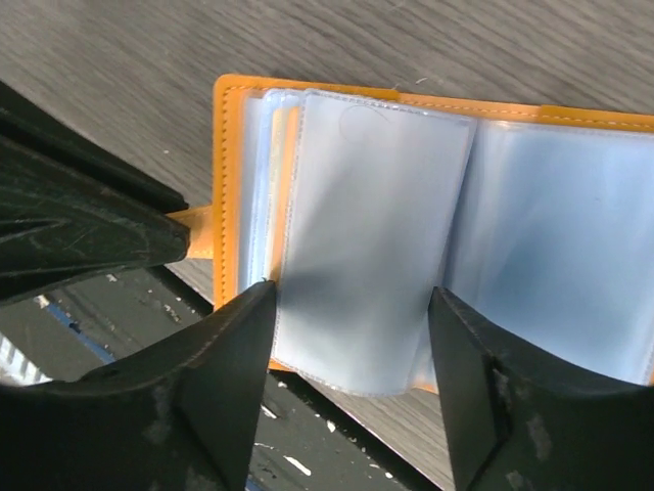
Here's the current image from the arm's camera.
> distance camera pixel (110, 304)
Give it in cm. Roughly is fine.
23
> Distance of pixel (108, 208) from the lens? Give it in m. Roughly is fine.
0.13
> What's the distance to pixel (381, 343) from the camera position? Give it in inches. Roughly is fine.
6
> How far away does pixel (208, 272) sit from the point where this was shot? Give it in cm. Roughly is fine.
20
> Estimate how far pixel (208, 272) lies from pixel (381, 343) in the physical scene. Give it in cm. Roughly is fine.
9
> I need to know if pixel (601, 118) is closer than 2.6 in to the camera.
No.
